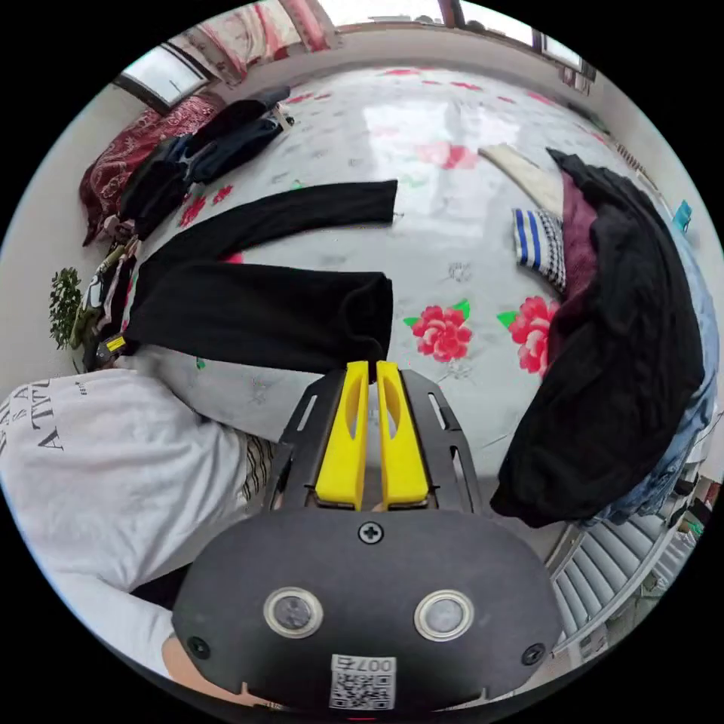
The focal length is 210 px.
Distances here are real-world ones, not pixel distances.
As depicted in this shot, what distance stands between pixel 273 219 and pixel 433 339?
38.7 centimetres

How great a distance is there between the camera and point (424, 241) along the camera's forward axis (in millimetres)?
288

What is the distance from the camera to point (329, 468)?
2.59 inches

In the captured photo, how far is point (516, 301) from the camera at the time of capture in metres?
0.26

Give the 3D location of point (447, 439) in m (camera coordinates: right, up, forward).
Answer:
(0.032, -0.026, 0.073)

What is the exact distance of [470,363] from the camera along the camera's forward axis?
265 mm

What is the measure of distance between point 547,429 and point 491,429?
8.2cm

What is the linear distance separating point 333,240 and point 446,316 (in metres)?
0.22

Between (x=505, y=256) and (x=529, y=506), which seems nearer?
(x=529, y=506)

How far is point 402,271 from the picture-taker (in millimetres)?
292

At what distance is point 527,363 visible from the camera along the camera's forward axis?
0.25m

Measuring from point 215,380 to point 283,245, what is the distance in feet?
0.94

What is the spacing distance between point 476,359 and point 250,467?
0.47 m

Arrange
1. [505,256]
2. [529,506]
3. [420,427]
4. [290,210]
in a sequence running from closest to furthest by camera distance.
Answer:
1. [420,427]
2. [529,506]
3. [505,256]
4. [290,210]

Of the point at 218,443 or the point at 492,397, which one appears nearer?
the point at 492,397

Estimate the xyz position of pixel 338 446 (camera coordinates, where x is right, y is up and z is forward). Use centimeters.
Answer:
(-0.9, -2.7, 7.3)

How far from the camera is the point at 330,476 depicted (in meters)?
0.06

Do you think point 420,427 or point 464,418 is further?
point 464,418

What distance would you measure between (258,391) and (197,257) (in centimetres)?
41.8

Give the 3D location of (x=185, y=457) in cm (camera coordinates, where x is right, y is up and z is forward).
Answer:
(-31.5, -15.5, 27.8)

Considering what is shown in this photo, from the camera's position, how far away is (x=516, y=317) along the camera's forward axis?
25.4 cm

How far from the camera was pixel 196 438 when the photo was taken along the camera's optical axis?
1.045 feet

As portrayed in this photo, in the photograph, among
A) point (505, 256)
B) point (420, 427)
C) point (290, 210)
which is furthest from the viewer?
point (290, 210)
